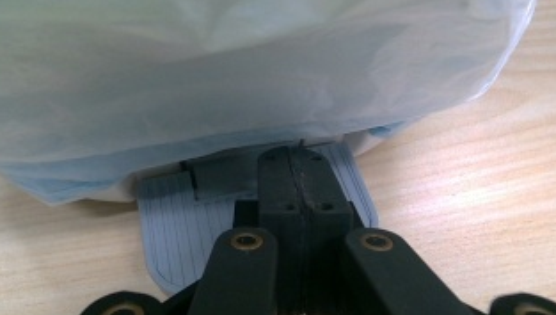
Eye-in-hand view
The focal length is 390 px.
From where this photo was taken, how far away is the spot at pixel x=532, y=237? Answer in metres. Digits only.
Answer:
0.128
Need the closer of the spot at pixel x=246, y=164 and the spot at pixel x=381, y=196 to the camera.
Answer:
spot at pixel x=246, y=164
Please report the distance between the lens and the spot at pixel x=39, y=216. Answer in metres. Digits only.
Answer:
0.121
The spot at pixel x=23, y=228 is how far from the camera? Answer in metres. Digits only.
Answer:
0.118
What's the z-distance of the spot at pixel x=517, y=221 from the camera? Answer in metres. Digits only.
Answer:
0.131
